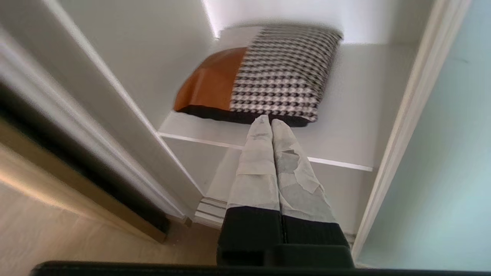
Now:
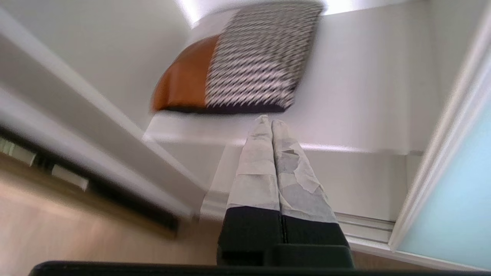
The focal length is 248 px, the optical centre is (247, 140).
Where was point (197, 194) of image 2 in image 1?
[194, 196]
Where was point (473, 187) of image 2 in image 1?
[475, 212]
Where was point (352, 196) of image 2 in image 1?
[346, 216]
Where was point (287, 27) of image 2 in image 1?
[312, 49]
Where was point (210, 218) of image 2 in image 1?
[203, 223]
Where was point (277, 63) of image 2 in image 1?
[304, 80]
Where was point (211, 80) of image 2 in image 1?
[237, 88]
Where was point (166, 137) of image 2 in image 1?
[181, 137]
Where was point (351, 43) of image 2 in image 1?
[365, 72]
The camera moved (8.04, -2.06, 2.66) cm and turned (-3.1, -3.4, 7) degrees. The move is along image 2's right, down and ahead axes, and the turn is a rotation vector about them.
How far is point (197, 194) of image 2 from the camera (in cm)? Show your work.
Match in image 1: (194, 196)
Lens distortion: small
Corrected for the turn = (194, 196) rotated by (3.1, 3.4, -7) degrees = (216, 187)
Parallax in x = 216 - 197 = 19 px
Pixels from centre = 216 - 247 = -31 px
Depth = (focal length * move right - pixels from centre * move ahead) / parallax = (248 * 8.04 - (-31) * 2.66) / 19 = (1993.92 - (-82.46)) / 19 = 2076.38 / 19 = 109.3 cm
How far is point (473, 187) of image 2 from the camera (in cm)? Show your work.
Match in image 1: (475, 212)
Lens distortion: small
Corrected for the turn = (475, 212) rotated by (3.1, 3.4, -7) degrees = (508, 171)
Parallax in x = 508 - 473 = 35 px
Pixels from centre = 508 - 247 = 261 px
Depth = (focal length * move right - pixels from centre * move ahead) / parallax = (248 * 8.04 - 261 * 2.66) / 35 = (1993.92 - 694.26) / 35 = 1299.66 / 35 = 37.1 cm
